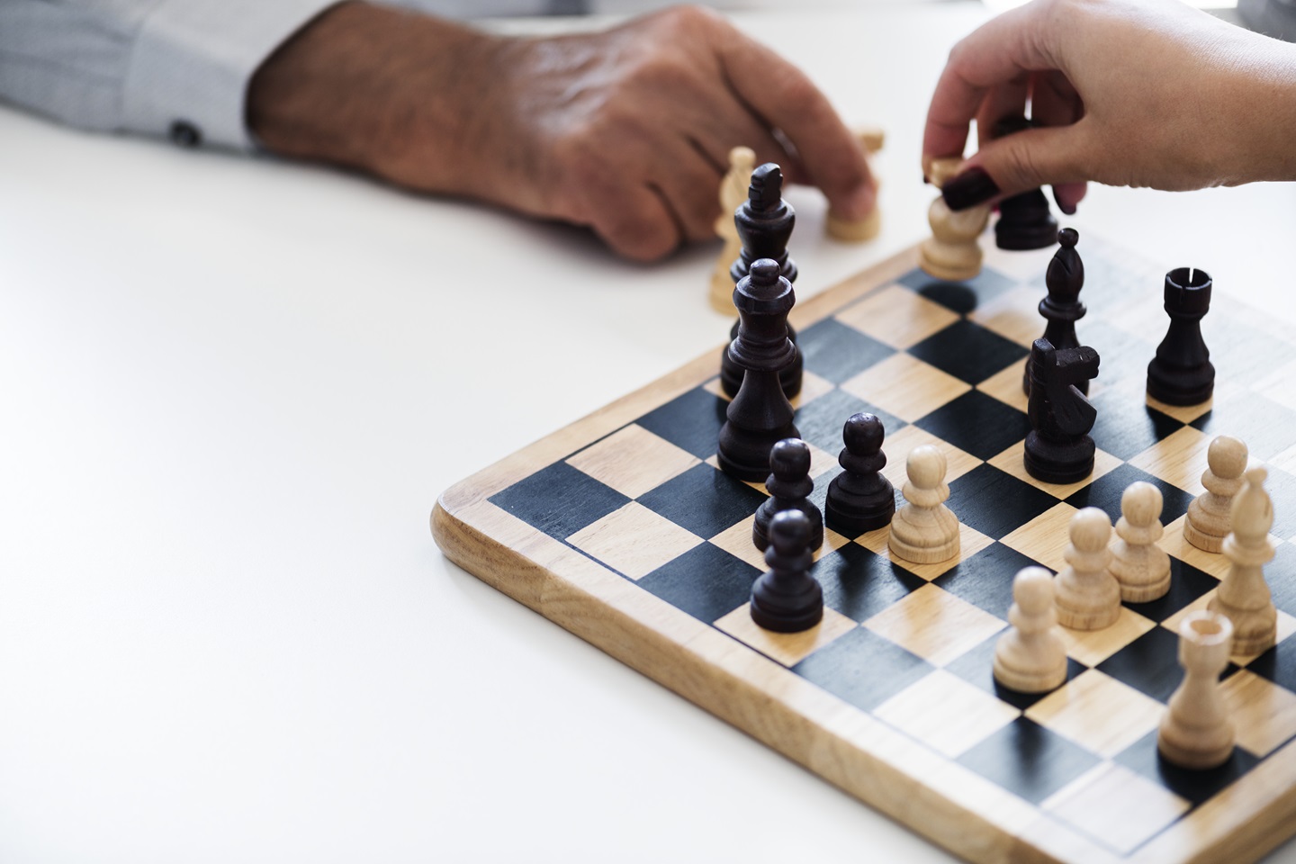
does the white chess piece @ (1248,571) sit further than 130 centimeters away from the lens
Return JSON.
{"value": false}
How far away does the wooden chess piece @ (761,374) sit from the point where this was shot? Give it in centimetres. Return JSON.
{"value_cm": 68.0}
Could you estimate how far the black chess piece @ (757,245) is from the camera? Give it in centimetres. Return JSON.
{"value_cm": 70.3}
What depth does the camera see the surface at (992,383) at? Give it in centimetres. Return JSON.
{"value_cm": 73.0}
